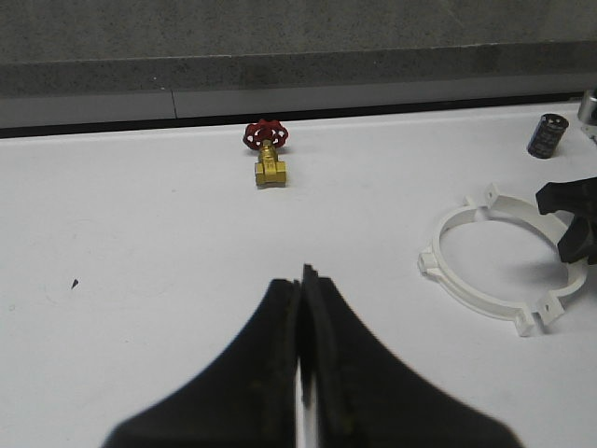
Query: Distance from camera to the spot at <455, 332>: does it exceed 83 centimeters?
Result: no
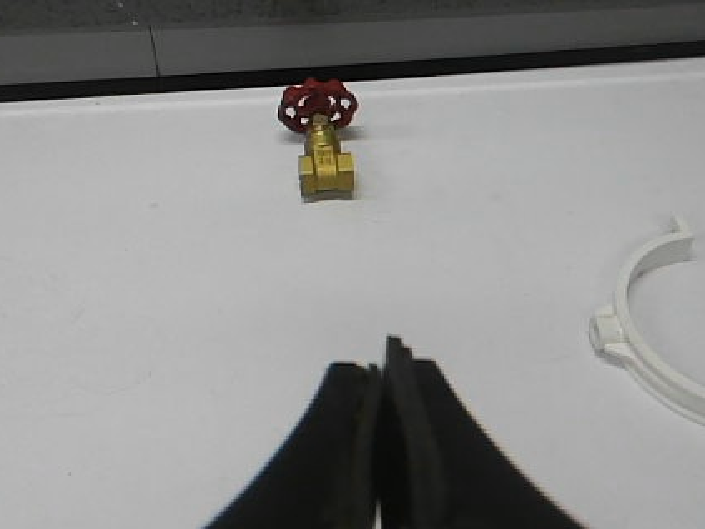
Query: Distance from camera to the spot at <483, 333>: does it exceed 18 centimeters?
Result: yes
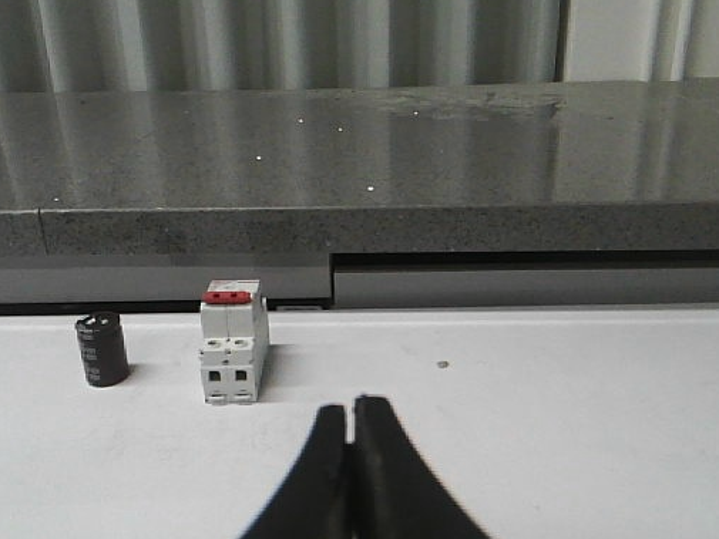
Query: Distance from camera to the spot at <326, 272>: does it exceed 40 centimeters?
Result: yes
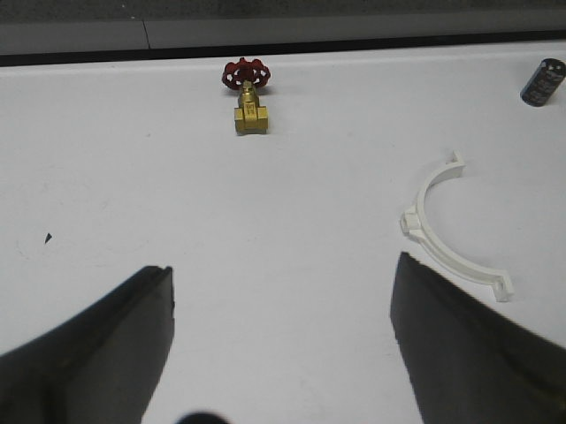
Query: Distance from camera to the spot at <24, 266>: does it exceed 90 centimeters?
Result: no
